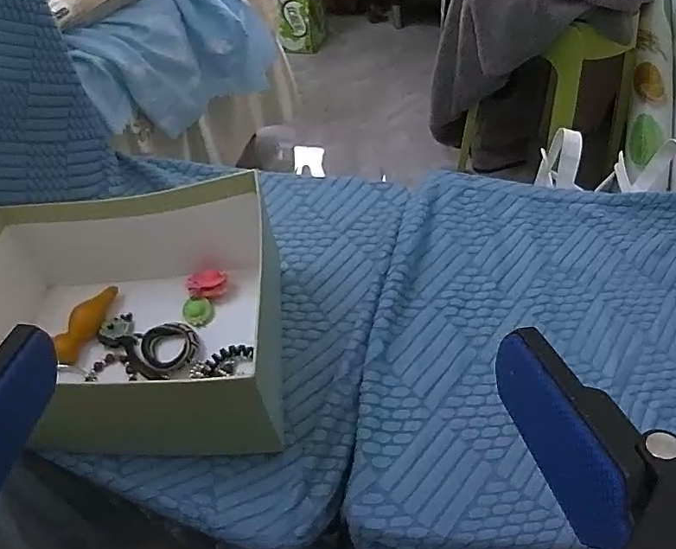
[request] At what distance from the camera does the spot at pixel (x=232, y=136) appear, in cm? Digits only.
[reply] 100.3
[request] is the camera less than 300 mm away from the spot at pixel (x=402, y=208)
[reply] Nope
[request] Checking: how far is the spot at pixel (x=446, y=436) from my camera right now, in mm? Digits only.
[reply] 358
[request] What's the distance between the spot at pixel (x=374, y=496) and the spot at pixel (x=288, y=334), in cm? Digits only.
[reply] 15.0
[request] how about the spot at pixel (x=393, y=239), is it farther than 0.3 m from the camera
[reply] Yep
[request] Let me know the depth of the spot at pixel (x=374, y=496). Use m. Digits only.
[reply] 0.332
